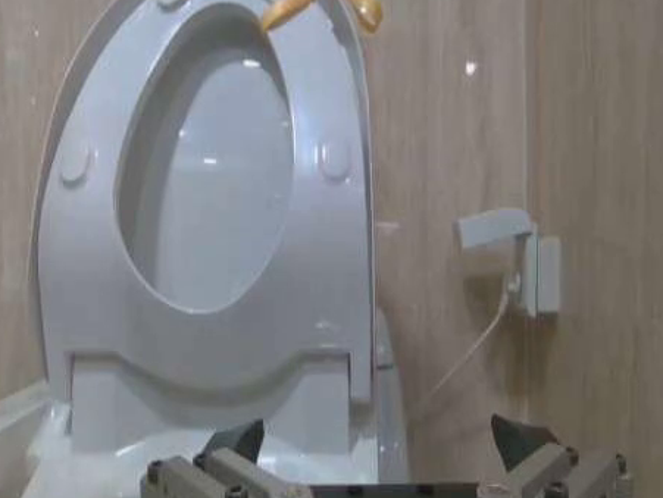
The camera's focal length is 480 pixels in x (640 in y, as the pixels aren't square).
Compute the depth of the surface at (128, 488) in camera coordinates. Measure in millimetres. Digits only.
485
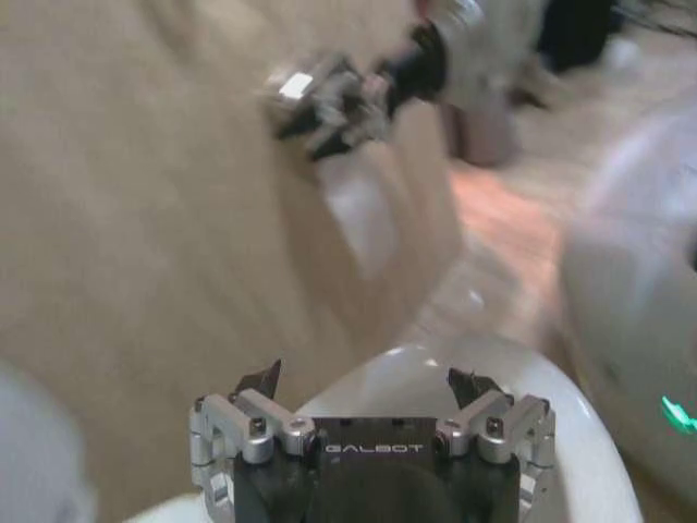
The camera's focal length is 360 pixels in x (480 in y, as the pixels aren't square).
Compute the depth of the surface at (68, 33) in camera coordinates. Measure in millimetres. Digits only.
450
